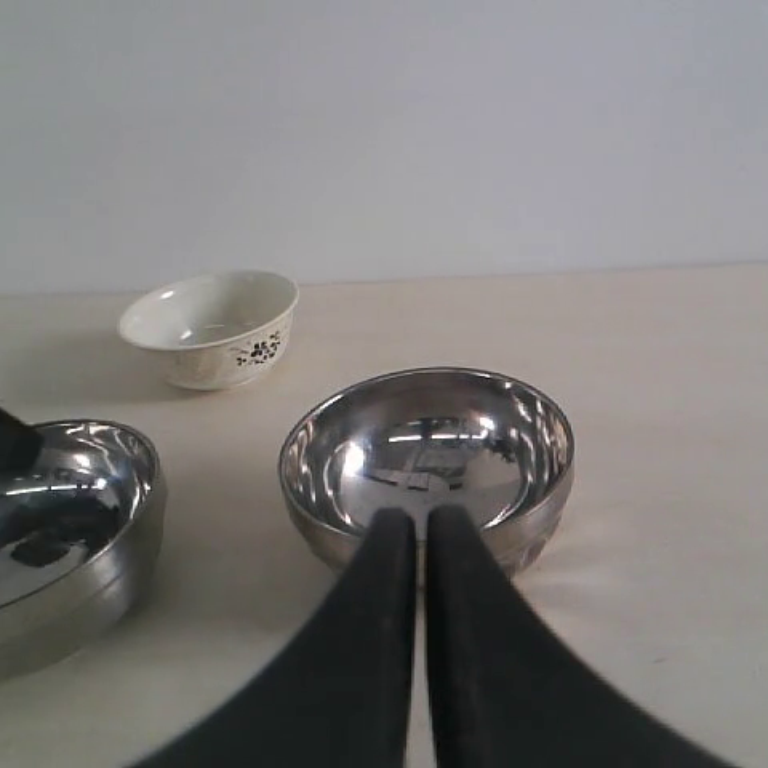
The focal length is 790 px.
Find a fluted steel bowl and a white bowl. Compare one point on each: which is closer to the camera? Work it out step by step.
Fluted steel bowl: pixel (416, 440), depth ≈ 41.1 cm
White bowl: pixel (231, 351), depth ≈ 52.6 cm
Comparison: 41.1 < 52.6
Answer: fluted steel bowl
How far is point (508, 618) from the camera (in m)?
0.084
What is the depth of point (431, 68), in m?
0.618
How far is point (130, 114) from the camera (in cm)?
65.7
